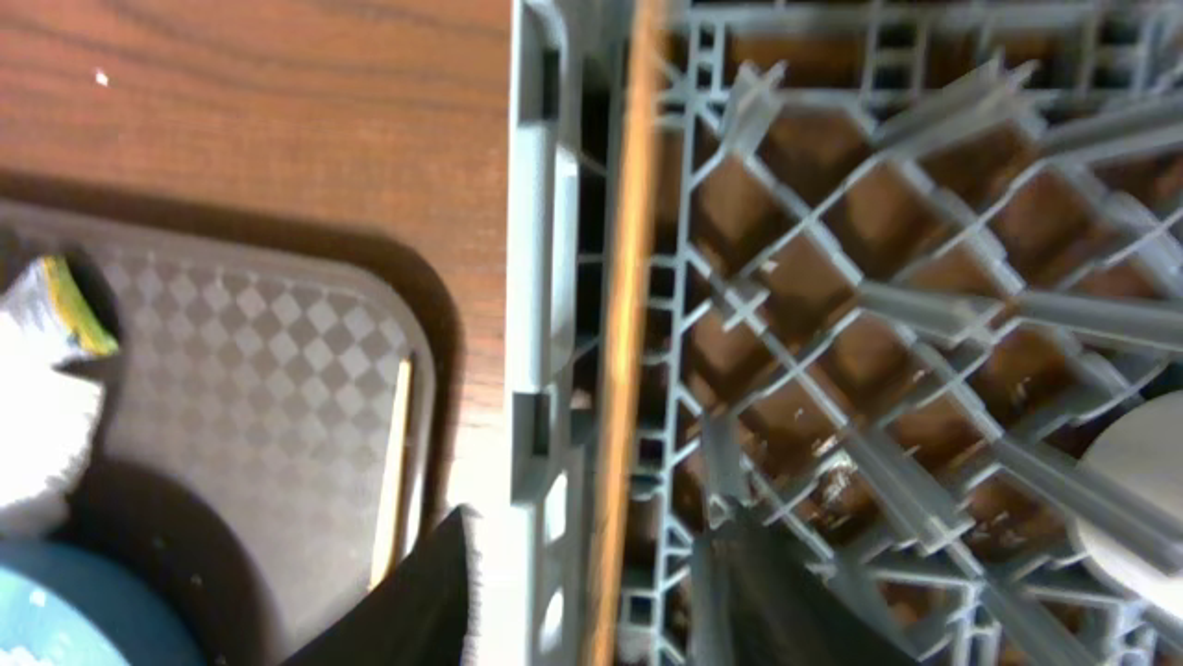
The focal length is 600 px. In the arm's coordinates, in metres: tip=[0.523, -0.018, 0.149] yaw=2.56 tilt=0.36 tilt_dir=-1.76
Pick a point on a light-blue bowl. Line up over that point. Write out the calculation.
Light-blue bowl: at (84, 616)
Spot straight below the gripper: (640, 383)
Offset right in the image: about -0.226 m
Offset up in the image: about -0.098 m
Image right, in the arm's axes = (cos(yaw), sin(yaw)) = (cos(2.56), sin(2.56)) = (-0.836, 0.549)
Image up, in the arm's axes = (-sin(yaw), cos(yaw)) = (-0.549, -0.836)
Move = offset right * image right + offset up * image up = -0.226 * (-0.836, 0.549) + (-0.098) * (-0.549, -0.836) = (0.243, -0.042) m
Target = tip + move = (0.523, -0.018) + (0.243, -0.042) = (0.766, -0.060) m
Length of the move = sqrt(0.243^2 + (-0.042)^2) = 0.247 m
Lined up to begin with (within 0.02 m)? 0.247 >= 0.02, so no
